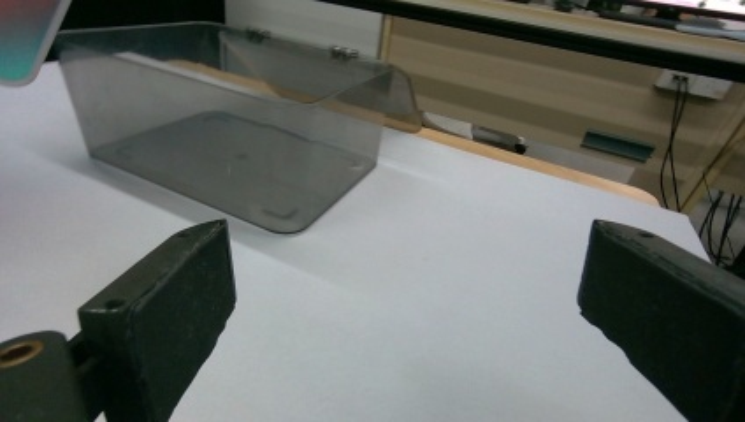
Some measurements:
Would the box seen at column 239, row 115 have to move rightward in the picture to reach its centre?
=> yes
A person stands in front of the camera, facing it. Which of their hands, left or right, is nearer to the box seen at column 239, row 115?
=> right
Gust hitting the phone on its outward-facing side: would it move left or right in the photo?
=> right
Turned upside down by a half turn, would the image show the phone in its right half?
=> yes
